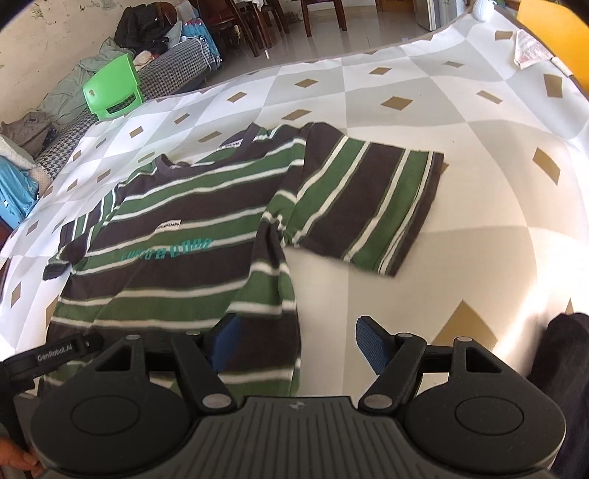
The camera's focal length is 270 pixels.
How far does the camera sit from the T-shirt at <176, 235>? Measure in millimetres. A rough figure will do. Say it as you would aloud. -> two hundred eighty-one millimetres
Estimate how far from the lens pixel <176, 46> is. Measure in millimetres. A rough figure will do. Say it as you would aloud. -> one thousand two hundred ninety-one millimetres
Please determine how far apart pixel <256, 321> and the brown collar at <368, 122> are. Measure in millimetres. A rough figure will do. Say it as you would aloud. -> no brown collar in this image
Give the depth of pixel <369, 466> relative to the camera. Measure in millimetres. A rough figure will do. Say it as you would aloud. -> thirty-eight millimetres
